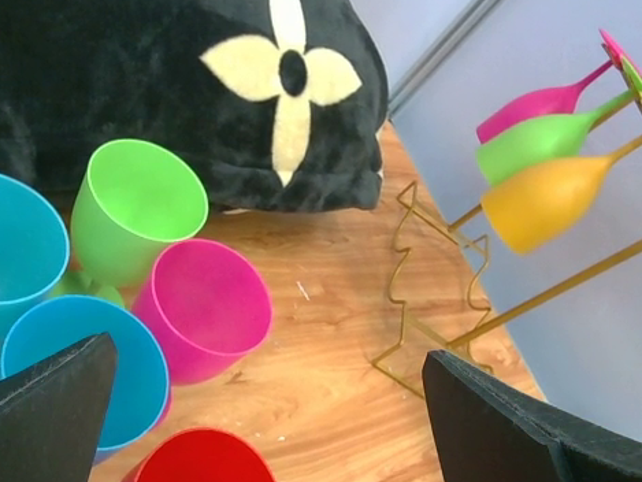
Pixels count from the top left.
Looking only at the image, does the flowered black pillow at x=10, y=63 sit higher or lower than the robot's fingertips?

Higher.

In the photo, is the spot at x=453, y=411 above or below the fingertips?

Below.

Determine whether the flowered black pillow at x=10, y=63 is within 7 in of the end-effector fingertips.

No.

